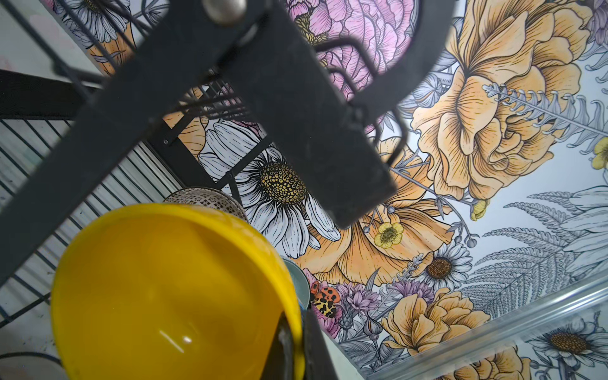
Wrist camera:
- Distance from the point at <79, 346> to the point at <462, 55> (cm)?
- Approx. 55.2 cm
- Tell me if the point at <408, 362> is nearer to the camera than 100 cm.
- Yes
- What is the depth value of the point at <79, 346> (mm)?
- Approx. 99 mm
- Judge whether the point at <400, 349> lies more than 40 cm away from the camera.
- Yes
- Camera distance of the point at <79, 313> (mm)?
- Approx. 99 mm
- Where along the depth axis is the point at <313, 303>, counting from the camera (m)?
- Approx. 0.538 m
